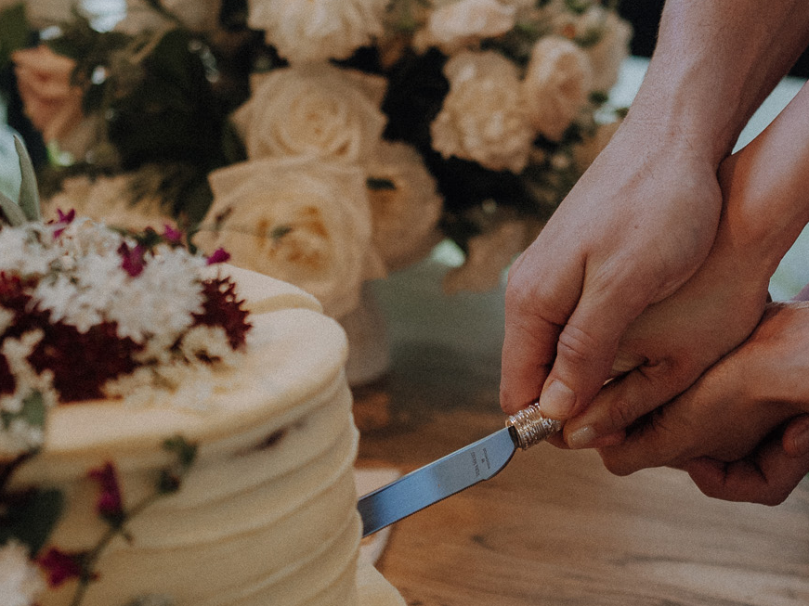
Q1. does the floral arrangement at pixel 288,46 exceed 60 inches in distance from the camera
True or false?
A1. false

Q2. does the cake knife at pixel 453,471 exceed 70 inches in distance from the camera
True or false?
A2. false

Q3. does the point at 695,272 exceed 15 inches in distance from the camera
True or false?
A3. true

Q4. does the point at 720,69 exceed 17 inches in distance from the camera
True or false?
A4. true

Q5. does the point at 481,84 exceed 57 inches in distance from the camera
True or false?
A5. false

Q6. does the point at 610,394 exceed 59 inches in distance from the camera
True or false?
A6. false

